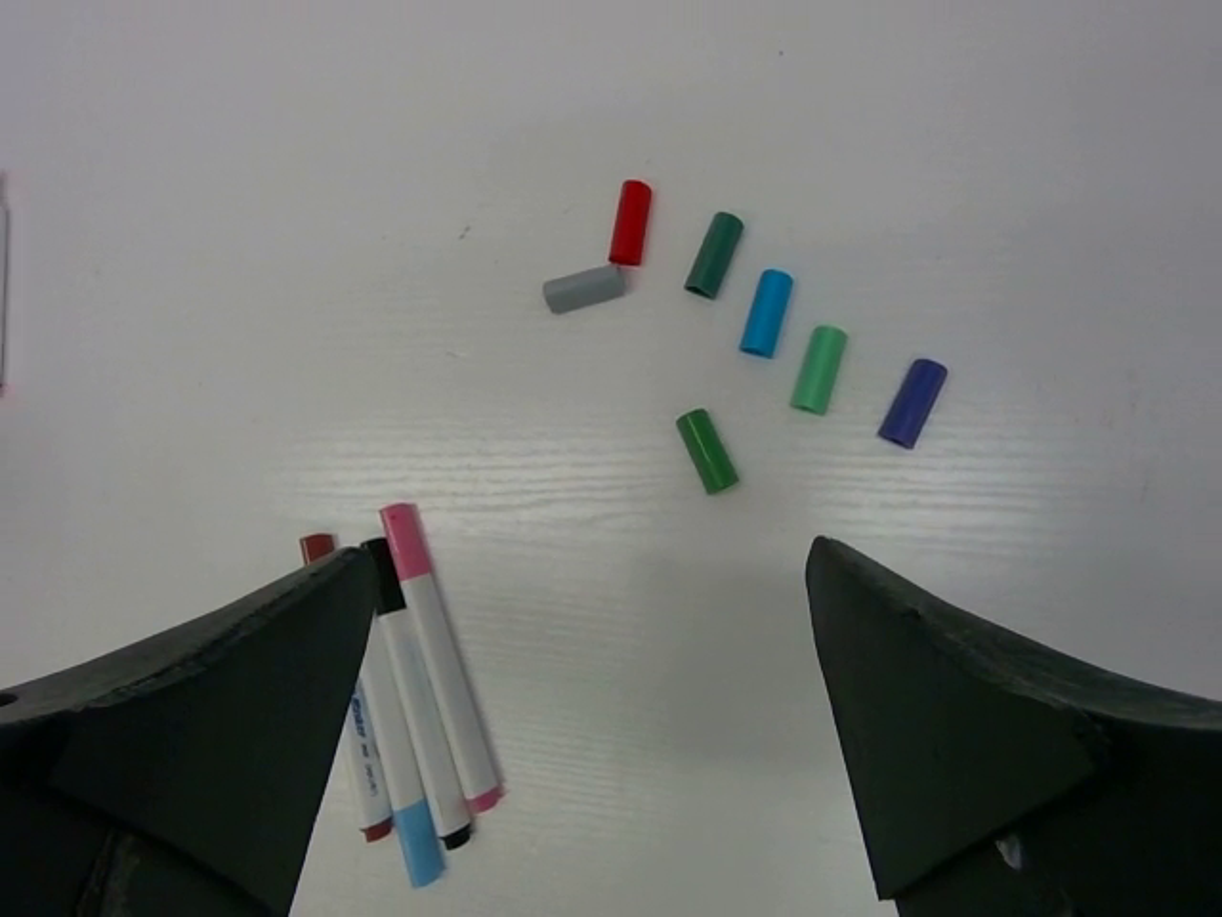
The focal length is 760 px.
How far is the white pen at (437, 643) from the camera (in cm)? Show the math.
Actual size ≈ 12.2 cm
Edge pixels: (394, 504), (489, 809)
Apparent size = sqrt((489 - 394)^2 + (809 - 504)^2) = 319 px
Distance = focal length * actual size / apparent size = 760 * 12.2 / 319 = 29.1 cm
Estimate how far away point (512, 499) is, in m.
0.29
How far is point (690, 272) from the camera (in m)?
0.28
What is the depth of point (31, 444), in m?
0.34
